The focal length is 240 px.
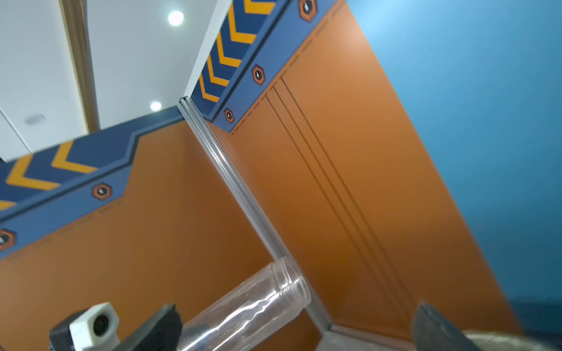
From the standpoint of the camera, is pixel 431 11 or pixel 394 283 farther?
pixel 394 283

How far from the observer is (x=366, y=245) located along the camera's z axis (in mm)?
612

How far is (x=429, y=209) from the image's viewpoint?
45.4 cm

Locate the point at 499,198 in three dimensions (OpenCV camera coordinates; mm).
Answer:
(358, 36, 367)

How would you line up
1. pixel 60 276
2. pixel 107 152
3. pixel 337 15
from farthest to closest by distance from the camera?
pixel 107 152
pixel 60 276
pixel 337 15

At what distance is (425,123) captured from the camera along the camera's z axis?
395mm

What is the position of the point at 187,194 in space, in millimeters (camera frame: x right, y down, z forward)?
(-302, 60, 797)

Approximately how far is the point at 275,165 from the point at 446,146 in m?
0.444

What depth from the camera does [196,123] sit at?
33.91 inches

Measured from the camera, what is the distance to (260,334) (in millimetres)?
252

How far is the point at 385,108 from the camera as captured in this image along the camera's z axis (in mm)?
428

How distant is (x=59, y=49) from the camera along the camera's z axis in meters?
1.684

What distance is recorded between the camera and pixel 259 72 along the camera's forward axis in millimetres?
594

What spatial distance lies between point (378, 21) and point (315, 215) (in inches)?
18.34

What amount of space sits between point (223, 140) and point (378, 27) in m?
0.596

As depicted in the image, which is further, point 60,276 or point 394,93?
point 60,276

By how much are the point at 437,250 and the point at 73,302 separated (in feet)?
2.759

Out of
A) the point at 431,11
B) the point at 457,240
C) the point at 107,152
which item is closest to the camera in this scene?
the point at 431,11

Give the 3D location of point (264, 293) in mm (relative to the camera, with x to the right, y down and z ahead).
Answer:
(-17, 117, 252)

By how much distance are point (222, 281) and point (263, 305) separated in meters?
0.580

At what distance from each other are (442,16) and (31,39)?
2.157 meters

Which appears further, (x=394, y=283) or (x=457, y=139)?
(x=394, y=283)

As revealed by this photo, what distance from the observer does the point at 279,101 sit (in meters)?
0.595
